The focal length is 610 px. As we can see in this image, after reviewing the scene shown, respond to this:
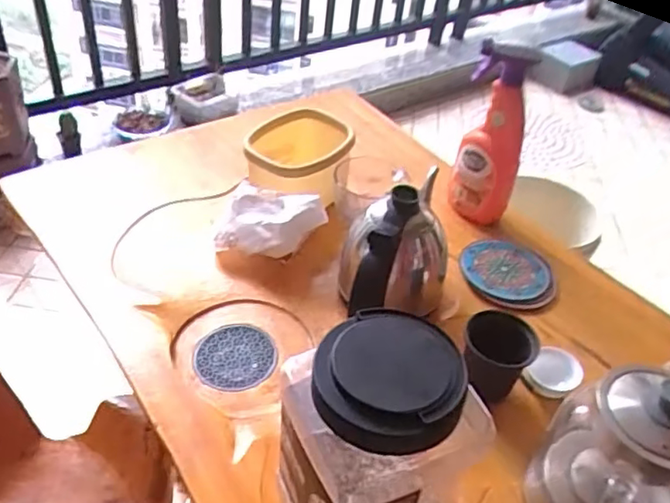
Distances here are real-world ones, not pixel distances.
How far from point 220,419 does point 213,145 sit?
50.2 cm

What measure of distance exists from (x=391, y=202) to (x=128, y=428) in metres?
0.517

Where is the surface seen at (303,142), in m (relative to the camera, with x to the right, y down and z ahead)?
(-0.044, -0.155, 0.860)

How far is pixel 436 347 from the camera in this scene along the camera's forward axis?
41.0 centimetres

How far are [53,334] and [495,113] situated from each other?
4.169ft

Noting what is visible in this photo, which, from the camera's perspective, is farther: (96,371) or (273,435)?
(96,371)

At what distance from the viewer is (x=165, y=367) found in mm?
652

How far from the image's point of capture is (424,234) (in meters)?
0.679

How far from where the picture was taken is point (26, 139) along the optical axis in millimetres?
1711

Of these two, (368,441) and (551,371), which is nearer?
(368,441)

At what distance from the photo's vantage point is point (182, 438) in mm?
572

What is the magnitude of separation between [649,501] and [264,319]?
0.426 m

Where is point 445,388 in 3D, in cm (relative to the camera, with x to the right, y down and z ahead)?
(7.1, 8.8, 38.8)

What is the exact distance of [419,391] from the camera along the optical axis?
1.258 ft

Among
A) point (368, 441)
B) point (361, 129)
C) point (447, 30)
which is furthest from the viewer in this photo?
point (447, 30)

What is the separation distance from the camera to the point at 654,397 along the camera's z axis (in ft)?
1.526

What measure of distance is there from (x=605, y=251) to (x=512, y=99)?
140.2 centimetres

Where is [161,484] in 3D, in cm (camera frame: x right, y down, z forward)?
(-24.1, 32.3, 84.3)

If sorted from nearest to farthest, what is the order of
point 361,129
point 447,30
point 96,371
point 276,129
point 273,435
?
point 273,435
point 276,129
point 361,129
point 96,371
point 447,30

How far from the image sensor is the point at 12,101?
1569mm

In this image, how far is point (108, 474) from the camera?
2.805 feet

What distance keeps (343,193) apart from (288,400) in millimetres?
459

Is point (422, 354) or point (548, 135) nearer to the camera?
point (422, 354)
